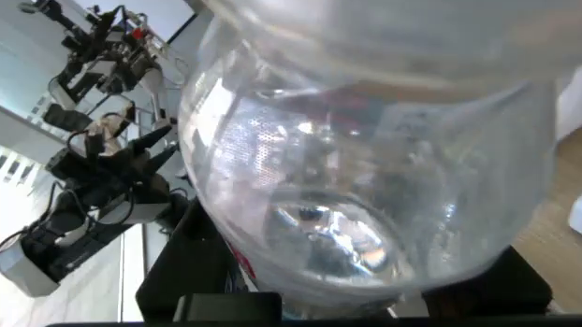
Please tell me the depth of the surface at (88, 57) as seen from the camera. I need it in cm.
Close to 146.5 centimetres.
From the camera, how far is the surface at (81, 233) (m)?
The surface at (81, 233) sits about 0.614 metres away.
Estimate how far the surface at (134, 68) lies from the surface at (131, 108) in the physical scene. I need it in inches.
48.2 inches
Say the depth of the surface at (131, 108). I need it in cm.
It's about 269.0 centimetres away.
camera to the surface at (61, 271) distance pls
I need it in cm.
About 62.0 centimetres from the camera.
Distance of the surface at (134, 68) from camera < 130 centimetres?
No.
